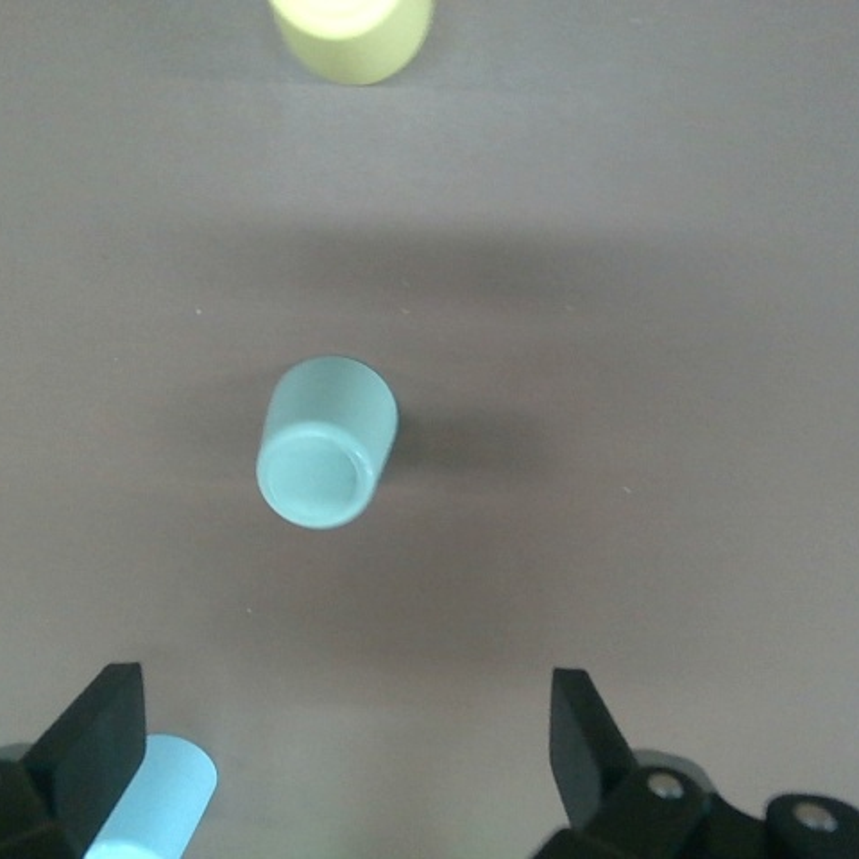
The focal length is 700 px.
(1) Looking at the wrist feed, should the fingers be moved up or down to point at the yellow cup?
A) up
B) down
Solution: A) up
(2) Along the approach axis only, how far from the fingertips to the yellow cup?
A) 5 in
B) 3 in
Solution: A) 5 in
